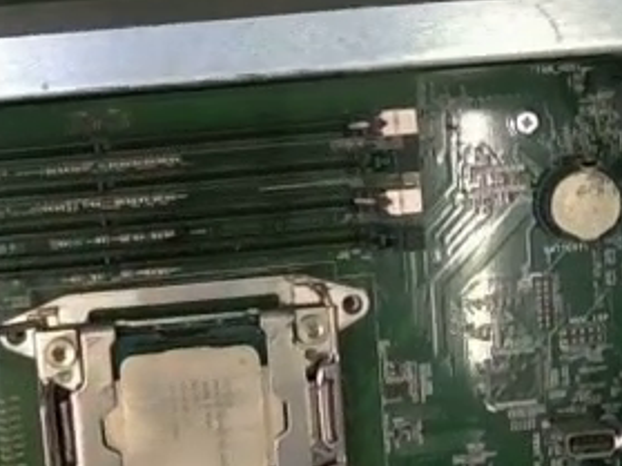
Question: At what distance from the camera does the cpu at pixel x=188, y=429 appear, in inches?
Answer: 9.6 inches, roughly.

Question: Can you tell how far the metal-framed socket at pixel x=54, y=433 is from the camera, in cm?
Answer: That's 24.0 centimetres.

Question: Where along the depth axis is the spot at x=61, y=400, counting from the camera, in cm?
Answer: About 24.0 centimetres from the camera.

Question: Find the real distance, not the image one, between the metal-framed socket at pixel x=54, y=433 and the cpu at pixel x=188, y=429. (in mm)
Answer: The distance is about 37 millimetres.

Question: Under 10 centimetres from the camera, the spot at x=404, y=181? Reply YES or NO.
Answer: NO

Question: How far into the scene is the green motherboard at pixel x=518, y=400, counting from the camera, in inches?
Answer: Close to 10.6 inches.

